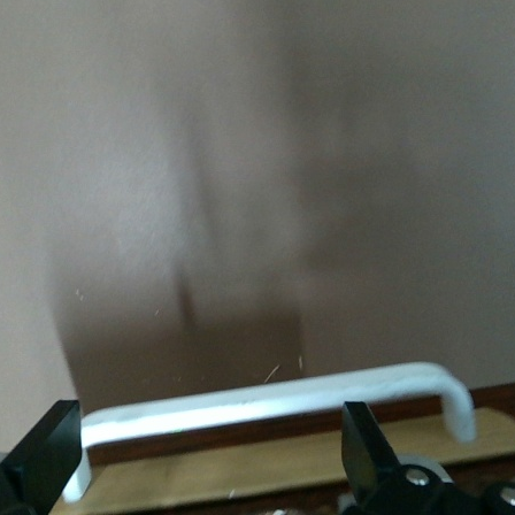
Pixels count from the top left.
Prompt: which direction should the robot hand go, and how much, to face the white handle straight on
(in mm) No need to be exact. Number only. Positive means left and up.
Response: (-72, 2)

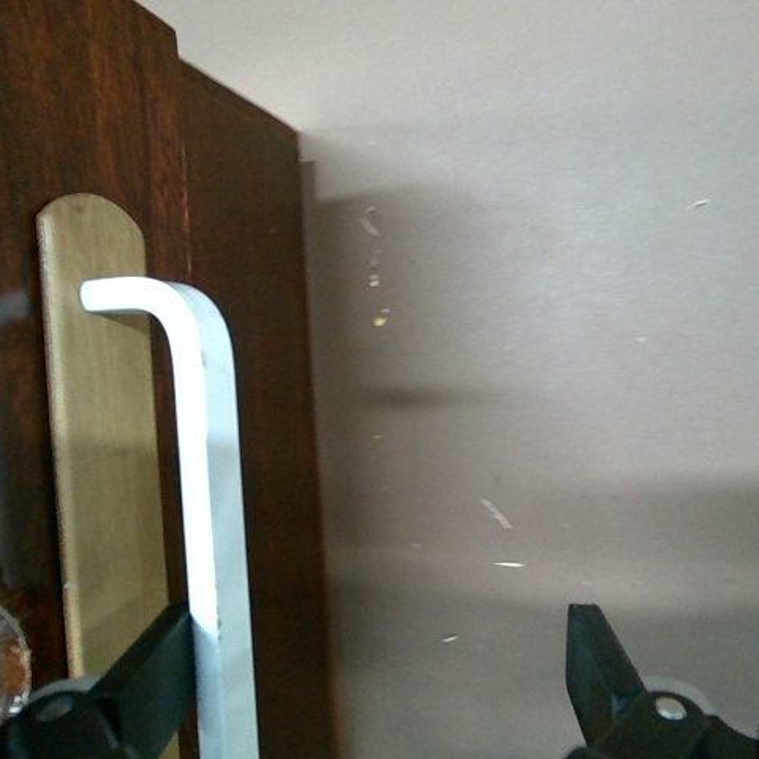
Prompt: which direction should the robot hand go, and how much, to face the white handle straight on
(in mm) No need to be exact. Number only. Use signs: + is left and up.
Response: (41, 77)

